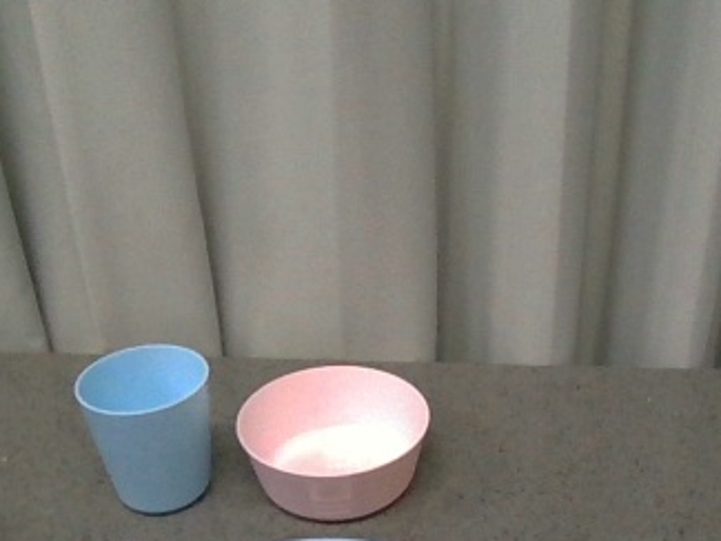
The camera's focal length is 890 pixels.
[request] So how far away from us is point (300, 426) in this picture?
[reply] The depth is 59.4cm.
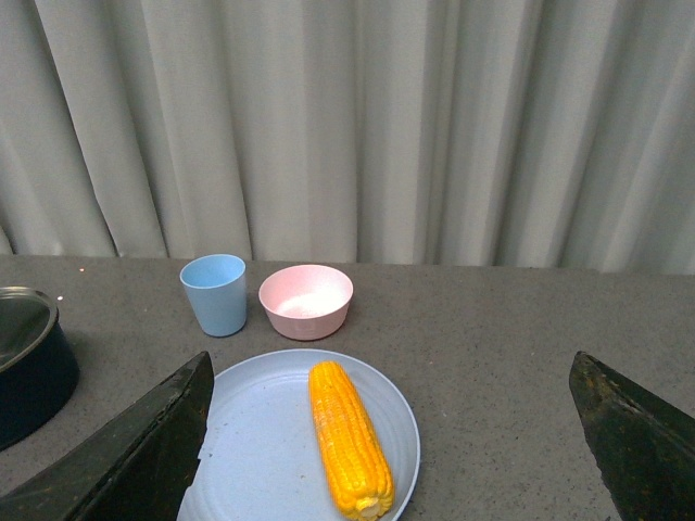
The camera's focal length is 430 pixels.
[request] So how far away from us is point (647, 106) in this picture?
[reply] The depth is 56.4cm.
